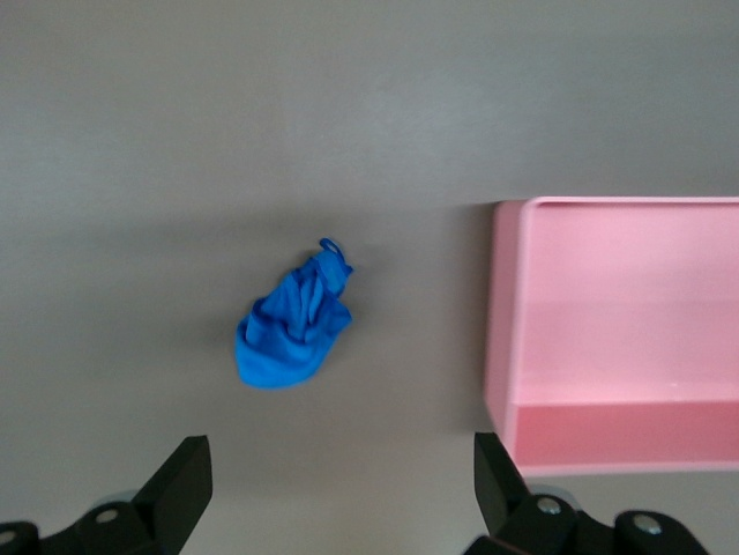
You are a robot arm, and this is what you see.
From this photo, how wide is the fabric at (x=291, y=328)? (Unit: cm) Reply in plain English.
Roughly 7.7 cm.
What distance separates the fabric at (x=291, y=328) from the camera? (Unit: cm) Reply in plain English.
It's about 41.7 cm away.
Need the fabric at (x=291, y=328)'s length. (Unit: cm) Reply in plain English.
close to 15.0 cm
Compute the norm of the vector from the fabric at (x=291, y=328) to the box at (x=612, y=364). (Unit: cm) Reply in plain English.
Roughly 33.3 cm.
